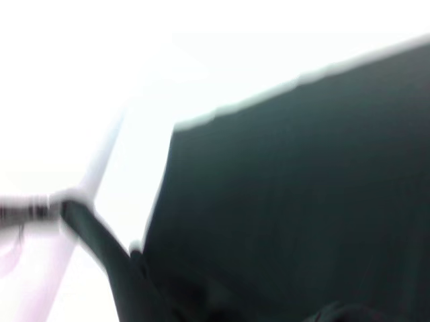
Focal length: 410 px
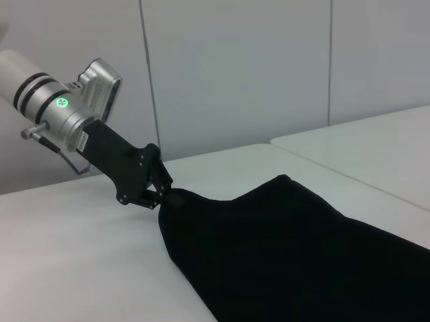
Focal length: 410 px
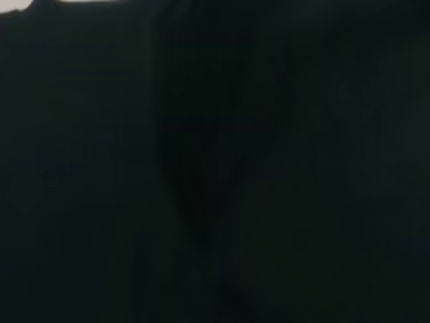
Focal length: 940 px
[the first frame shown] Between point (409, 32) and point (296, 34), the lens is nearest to point (409, 32).
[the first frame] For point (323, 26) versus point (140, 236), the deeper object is point (140, 236).
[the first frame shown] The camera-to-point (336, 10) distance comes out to 45.6 centimeters.
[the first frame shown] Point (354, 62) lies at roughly 40.0 centimeters from the camera.
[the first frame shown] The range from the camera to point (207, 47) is 69.0 centimeters.
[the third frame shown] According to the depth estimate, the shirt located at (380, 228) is 22.5 centimeters from the camera.
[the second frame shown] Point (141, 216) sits 54.6 centimeters from the camera.
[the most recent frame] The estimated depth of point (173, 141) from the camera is 26.3 centimeters.
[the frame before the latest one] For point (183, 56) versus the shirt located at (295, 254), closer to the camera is the shirt located at (295, 254).
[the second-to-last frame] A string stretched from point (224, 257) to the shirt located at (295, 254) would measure 7.5 centimeters.
